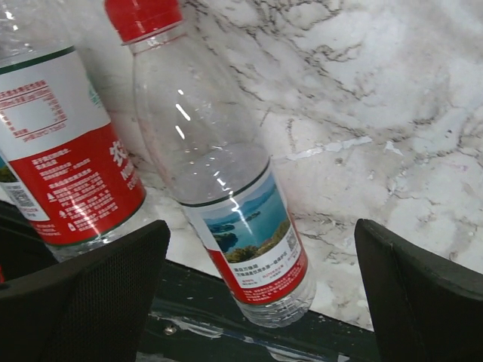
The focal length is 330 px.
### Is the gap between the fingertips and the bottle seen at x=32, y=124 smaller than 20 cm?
Yep

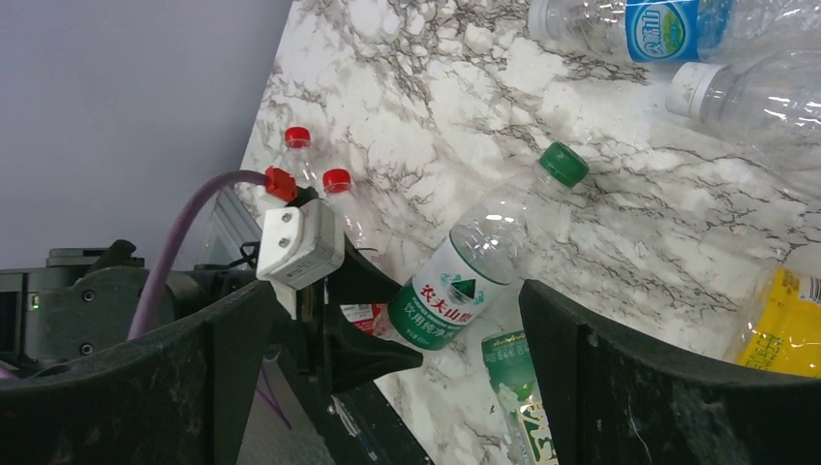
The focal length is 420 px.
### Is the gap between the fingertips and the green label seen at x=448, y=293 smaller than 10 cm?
Nope

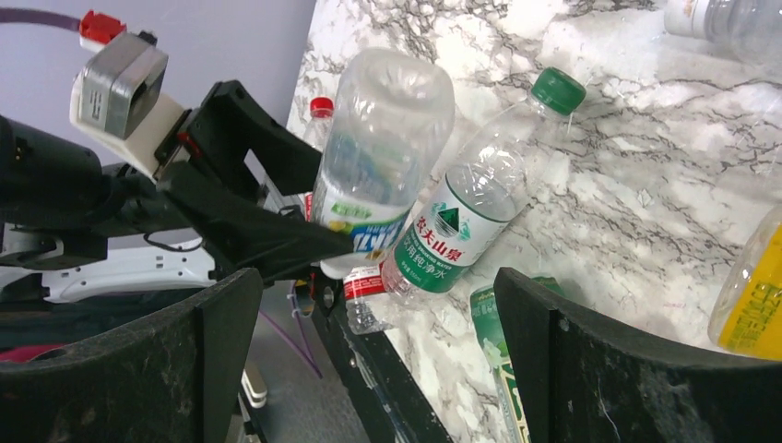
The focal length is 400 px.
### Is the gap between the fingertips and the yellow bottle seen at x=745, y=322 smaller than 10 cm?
Nope

